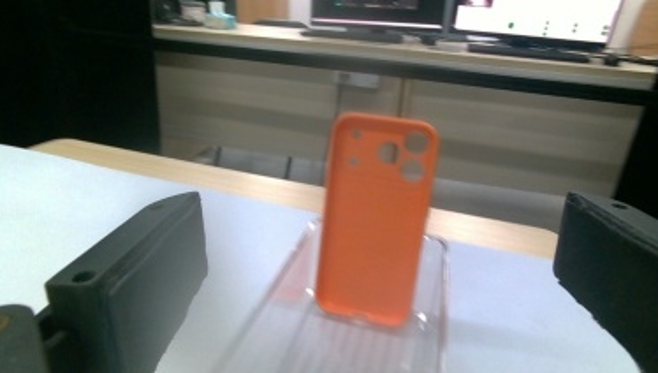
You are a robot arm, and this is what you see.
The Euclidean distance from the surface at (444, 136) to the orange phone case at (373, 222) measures 1.277 meters.
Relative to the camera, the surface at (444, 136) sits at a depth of 1.468 meters.
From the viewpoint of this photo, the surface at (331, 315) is 0.298 meters away.
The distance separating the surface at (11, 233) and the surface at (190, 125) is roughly 1.407 meters.
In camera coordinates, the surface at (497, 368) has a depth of 0.262 meters.
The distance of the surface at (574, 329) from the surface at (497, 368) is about 0.083 meters.
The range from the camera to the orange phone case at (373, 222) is 0.282 meters.
